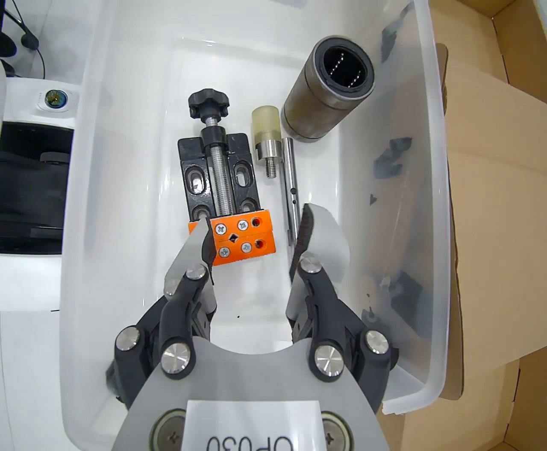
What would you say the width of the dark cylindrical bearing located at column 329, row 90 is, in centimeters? 4.8 cm
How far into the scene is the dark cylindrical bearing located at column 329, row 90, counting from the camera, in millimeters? 133 mm
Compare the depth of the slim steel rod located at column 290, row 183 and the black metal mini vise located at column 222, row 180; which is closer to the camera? the black metal mini vise
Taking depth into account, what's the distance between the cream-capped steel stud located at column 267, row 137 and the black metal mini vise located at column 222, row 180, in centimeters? 5.9 cm
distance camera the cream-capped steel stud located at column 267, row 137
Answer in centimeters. 17.9 cm
